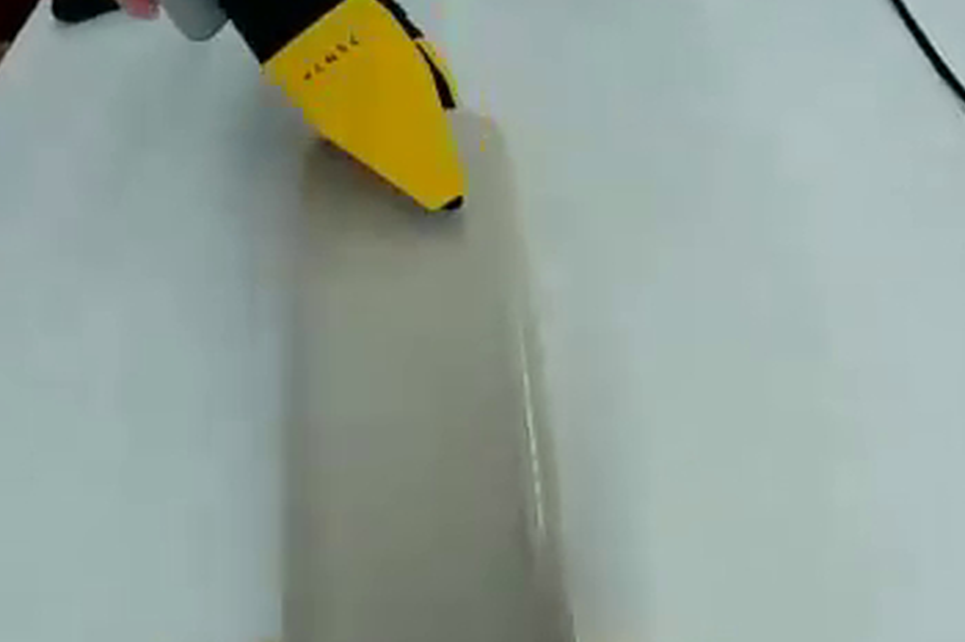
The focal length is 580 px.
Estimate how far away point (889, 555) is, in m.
0.123
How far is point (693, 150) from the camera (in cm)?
17.2
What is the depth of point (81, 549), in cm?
15.1
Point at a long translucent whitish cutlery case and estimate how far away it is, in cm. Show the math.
Location: (423, 585)
Edges: (284, 598), (562, 572)
Size in the image = sqrt((562 - 284)**2 + (598 - 572)**2) = 279 px
Actual size ~ 5.7 cm
Distance = focal length * actual size / size in the image = 580 * 5.7 / 279 = 11.8 cm
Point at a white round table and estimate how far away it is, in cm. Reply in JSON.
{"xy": [806, 362], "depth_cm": 14.4}
